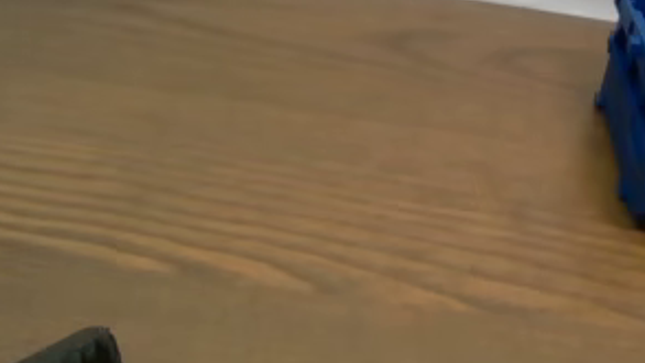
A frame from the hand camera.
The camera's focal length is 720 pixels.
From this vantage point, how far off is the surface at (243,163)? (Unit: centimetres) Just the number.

40.0

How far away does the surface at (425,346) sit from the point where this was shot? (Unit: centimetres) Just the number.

30.6

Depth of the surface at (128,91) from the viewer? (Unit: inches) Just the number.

17.7

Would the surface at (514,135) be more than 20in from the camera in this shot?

no

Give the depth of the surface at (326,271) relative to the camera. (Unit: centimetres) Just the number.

33.9

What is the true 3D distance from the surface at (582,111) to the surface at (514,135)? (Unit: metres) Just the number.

0.066

